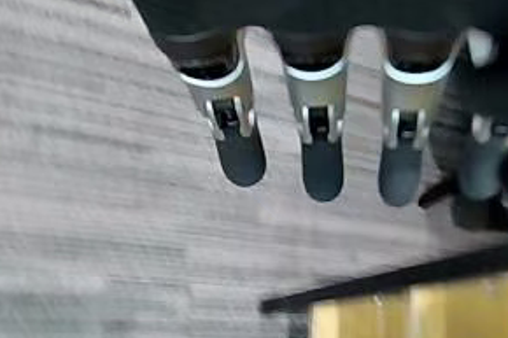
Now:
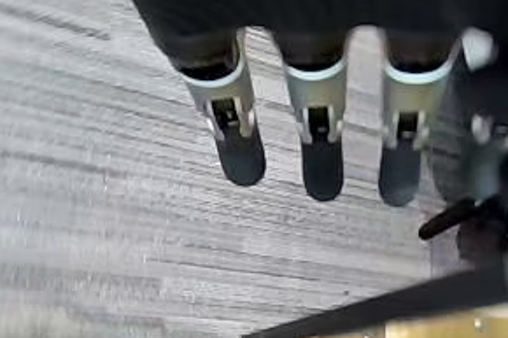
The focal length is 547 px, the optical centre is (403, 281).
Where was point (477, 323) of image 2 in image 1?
[487, 285]
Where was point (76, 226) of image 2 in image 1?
[108, 198]
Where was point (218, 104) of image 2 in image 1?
on the gripper
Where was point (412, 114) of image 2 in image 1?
on the gripper
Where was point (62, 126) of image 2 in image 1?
[90, 103]
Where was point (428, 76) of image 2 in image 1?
on the gripper
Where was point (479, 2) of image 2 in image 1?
on the gripper
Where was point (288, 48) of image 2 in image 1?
on the gripper
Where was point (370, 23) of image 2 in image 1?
on the gripper
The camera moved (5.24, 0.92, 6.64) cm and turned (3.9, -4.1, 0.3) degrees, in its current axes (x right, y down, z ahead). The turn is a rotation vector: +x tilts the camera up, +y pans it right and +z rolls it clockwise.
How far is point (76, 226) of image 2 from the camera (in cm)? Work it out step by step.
In image 1: (108, 198)
Lens distortion: small
Corrected for the turn = (108, 198) rotated by (-3.9, 4.1, -0.3) degrees = (158, 239)
Shift in x = 158 - 76 = 82 px
Pixels from centre = 158 - 403 = -245 px
Depth = (focal length * move right - pixels from centre * move ahead) / shift = (547 * 5.24 - (-245) * 6.64) / 82 = (2866.28 - (-1626.8)) / 82 = 4493.08 / 82 = 54.8 cm
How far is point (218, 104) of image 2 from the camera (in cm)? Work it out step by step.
In image 1: it moves with the camera, so can't triangulate
Depth ≈ 15.1 cm
